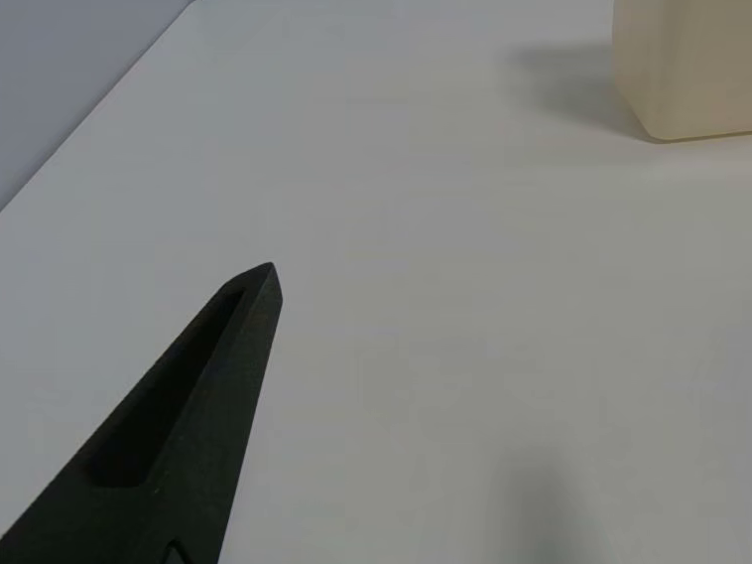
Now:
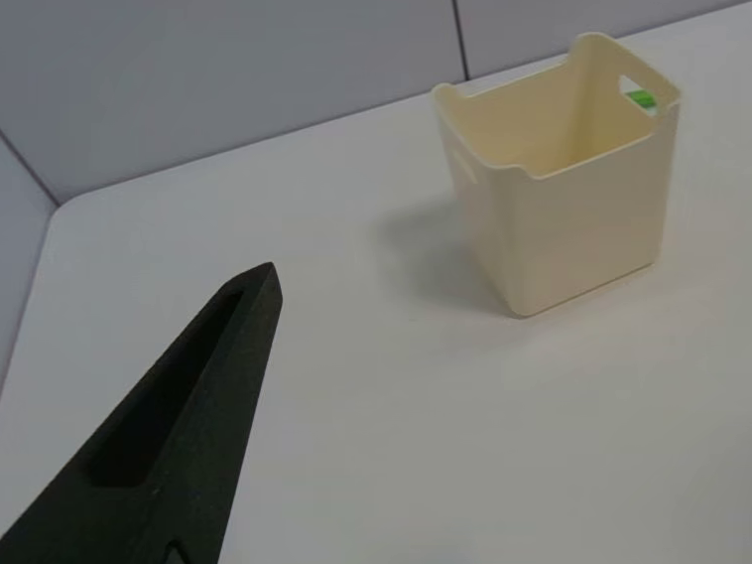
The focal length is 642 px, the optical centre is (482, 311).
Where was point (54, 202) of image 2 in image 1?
out of view
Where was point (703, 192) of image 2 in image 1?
out of view
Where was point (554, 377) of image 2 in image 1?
[686, 197]
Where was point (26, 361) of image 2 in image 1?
[130, 100]
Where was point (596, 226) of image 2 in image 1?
out of view
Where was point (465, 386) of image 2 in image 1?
[579, 187]
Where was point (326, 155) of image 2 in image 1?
[477, 2]
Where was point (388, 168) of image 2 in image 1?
[539, 18]
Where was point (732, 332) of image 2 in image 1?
out of view
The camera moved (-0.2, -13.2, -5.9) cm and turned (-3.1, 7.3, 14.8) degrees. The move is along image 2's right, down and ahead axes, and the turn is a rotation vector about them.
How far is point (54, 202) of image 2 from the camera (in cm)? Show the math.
In image 1: out of view, so can't triangulate
Estimated depth: about 59.0 cm
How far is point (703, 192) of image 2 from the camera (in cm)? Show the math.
In image 1: out of view, so can't triangulate
Estimated depth: about 46.9 cm
